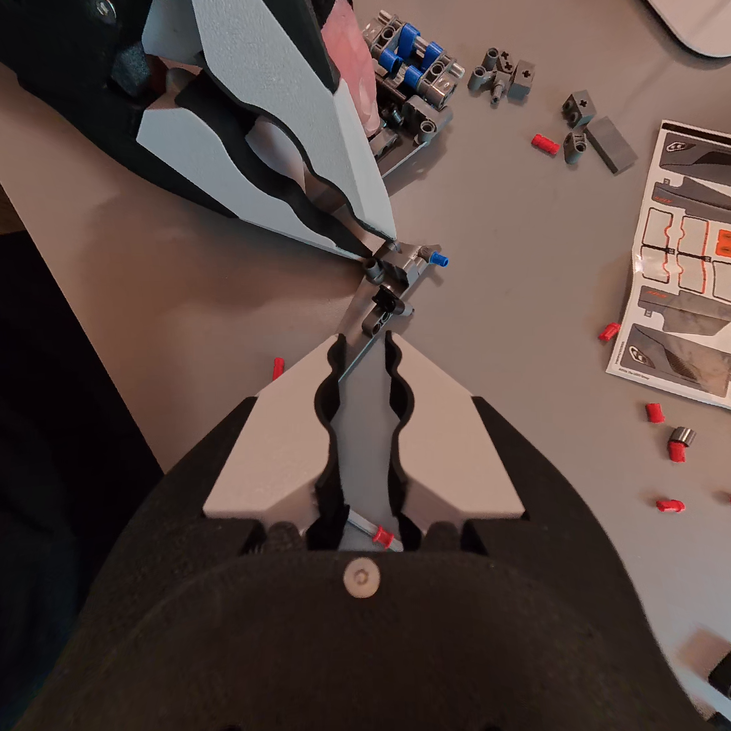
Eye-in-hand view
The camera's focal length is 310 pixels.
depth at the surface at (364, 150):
11.7 cm.
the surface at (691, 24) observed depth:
19.1 cm.
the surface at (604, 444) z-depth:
16.0 cm.
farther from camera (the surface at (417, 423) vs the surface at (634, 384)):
The surface at (634, 384).
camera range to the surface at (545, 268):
17.1 cm.
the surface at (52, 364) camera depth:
24.2 cm.
